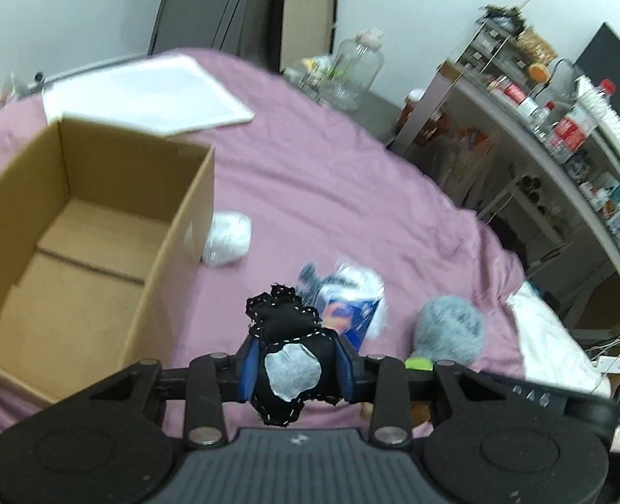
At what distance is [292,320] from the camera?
0.472 ft

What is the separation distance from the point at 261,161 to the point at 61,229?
25.5cm

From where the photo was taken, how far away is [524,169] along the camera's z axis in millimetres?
759

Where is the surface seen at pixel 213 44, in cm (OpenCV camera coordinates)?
(-41.2, -92.2, 113.1)

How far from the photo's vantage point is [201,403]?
69mm

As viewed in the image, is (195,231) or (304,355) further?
(195,231)

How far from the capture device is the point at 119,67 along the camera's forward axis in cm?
42.0

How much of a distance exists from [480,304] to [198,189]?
39.7 centimetres

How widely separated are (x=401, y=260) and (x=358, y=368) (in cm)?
30.6

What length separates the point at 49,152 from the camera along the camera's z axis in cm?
18.9

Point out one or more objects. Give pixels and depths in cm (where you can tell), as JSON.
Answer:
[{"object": "grey plush", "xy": [448, 325], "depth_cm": 28.1}, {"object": "bed", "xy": [322, 174], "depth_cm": 43.6}, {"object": "flat white board", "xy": [147, 94], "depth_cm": 39.9}, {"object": "large glass jar", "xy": [355, 70]}, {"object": "black felt toy", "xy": [291, 358], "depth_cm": 13.0}, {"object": "open cardboard box", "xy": [181, 221], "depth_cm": 17.6}]

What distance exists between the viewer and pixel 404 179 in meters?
0.510

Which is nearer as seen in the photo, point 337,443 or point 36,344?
point 337,443

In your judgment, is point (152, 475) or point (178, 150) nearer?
point (152, 475)

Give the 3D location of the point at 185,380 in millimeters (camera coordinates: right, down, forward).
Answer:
(-37, 39, 85)

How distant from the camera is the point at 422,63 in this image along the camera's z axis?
0.857m

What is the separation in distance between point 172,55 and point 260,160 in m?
0.374

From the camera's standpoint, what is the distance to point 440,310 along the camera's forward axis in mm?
291
